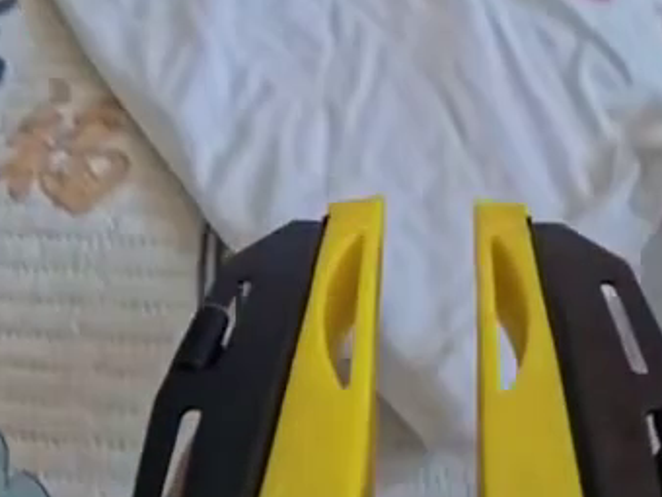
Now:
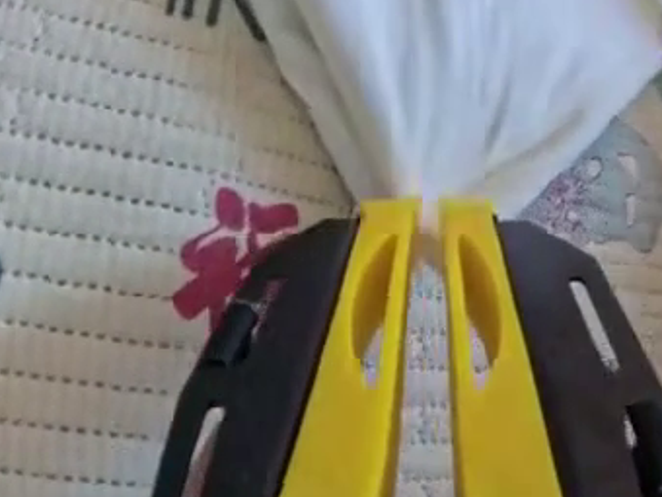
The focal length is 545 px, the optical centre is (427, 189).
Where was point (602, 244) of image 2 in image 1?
hidden
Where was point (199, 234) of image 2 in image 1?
out of view
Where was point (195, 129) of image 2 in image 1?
hidden
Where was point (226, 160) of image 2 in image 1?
hidden
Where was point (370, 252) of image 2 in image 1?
moved
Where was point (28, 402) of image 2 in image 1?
out of view
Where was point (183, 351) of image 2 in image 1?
out of view
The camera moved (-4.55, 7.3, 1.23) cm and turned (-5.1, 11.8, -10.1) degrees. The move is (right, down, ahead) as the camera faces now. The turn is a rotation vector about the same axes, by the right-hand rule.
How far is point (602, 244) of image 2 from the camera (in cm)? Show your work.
In image 1: hidden, so can't triangulate
Depth ≈ 27.0 cm
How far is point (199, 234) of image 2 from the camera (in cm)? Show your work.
In image 1: out of view, so can't triangulate
Depth ≈ 15.8 cm
